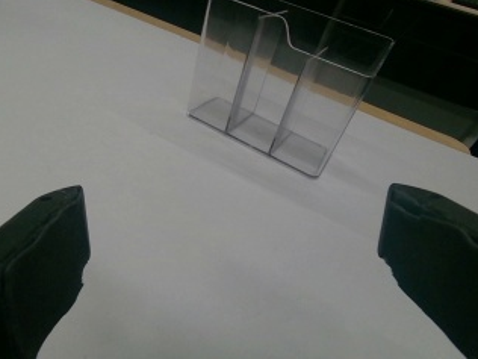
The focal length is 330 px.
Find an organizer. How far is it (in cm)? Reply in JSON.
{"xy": [289, 62], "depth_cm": 22.3}
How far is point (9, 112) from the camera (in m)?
0.244
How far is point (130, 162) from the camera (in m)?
0.228
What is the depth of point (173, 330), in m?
0.146
